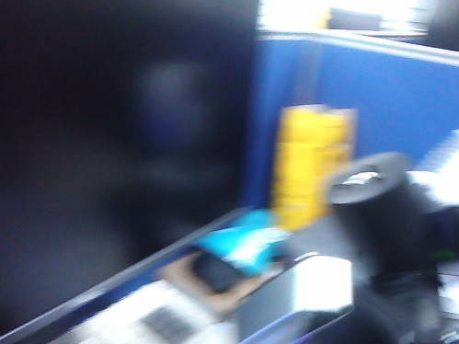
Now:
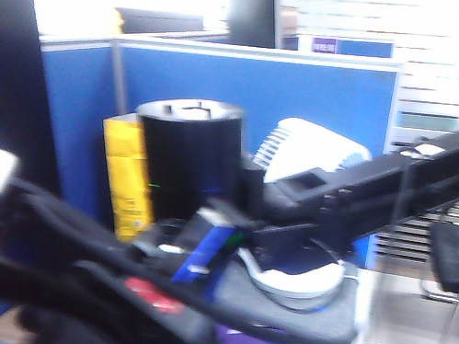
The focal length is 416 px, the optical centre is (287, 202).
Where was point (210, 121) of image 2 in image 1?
moved
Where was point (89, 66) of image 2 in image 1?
[283, 57]
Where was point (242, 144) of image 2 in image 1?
moved
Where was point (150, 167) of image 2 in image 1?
moved
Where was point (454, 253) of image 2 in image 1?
out of view
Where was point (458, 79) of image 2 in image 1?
out of view
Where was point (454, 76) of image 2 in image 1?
out of view
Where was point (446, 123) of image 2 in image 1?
out of view
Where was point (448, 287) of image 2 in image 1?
out of view
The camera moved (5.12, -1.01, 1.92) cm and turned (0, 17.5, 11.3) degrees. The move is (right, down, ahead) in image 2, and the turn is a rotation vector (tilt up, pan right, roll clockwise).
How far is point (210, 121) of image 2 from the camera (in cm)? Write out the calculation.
In image 1: it moved, so can't triangulate
Depth ≈ 23.1 cm
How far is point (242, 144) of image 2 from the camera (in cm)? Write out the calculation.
In image 1: it moved, so can't triangulate
Depth ≈ 25.1 cm
